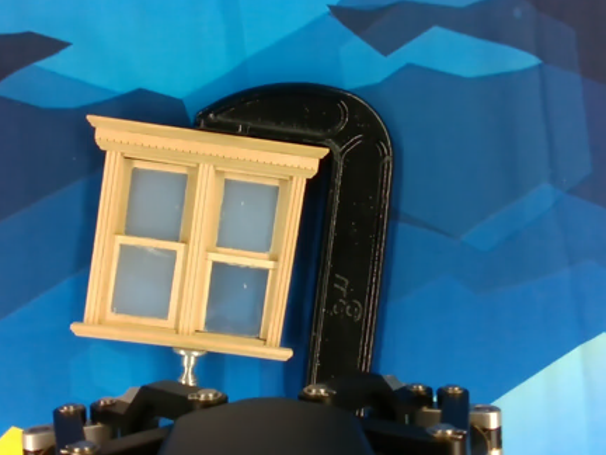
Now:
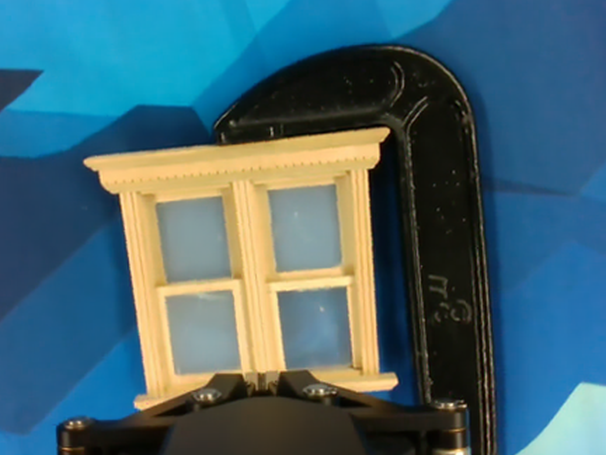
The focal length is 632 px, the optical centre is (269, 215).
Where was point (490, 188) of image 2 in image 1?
[395, 217]
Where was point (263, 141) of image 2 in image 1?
[232, 134]
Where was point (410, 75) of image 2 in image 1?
[352, 115]
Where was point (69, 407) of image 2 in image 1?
[10, 324]
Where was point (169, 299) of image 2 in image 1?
[122, 247]
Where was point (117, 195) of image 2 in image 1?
[104, 152]
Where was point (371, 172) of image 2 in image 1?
[308, 181]
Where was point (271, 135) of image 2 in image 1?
[239, 131]
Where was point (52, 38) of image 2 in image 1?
[87, 21]
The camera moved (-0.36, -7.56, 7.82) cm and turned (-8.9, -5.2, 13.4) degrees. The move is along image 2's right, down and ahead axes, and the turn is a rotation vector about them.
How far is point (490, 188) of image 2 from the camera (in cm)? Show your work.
In image 1: (395, 217)
Lens distortion: small
Corrected for the turn = (395, 217) rotated by (8.9, 5.2, -13.4) degrees = (443, 80)
Disparity in y = 80 - 188 = -108 px
Pixels from centre = 80 - 215 = -135 px
Depth = (focal length × move down - pixels from centre × move ahead) / disparity = (632 × (-7.56) - (-135) × 7.82) / (-108) = (-4777.92 - (-1055.7)) / (-108) = -3722.22 / (-108) = 34.5 cm
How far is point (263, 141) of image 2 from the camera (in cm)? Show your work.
In image 1: (232, 134)
Lens distortion: small
Corrected for the turn = (232, 134) rotated by (8.9, 5.2, -13.4) degrees = (259, 37)
Disparity in y = 37 - 141 = -104 px
Pixels from centre = 37 - 215 = -178 px
Depth = (focal length × move down - pixels from centre × move ahead) / disparity = (632 × (-7.56) - (-178) × 7.82) / (-104) = (-4777.92 - (-1391.96)) / (-104) = -3385.96 / (-104) = 32.6 cm
